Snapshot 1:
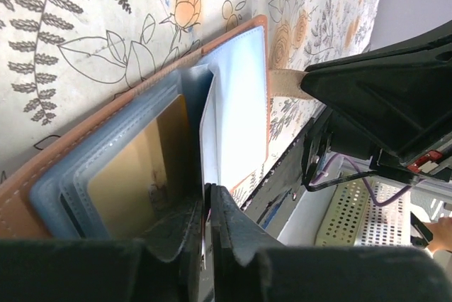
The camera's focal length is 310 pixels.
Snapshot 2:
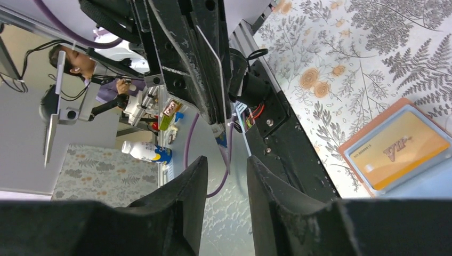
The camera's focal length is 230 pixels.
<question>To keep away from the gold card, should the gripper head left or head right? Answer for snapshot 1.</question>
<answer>right</answer>
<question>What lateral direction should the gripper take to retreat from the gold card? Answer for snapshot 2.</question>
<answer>left</answer>
